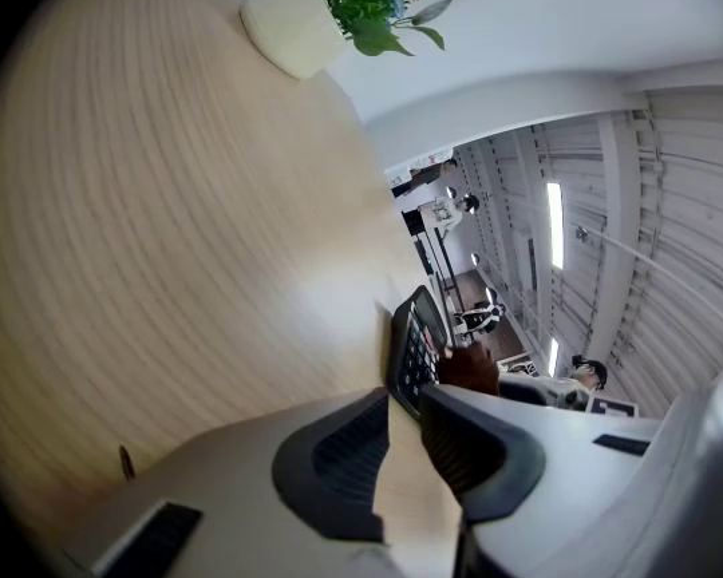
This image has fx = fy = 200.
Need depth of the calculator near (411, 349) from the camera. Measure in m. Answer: 0.20
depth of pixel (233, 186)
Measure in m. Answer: 0.09
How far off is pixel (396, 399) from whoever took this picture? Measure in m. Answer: 0.17
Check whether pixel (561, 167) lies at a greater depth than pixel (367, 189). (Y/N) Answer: Y
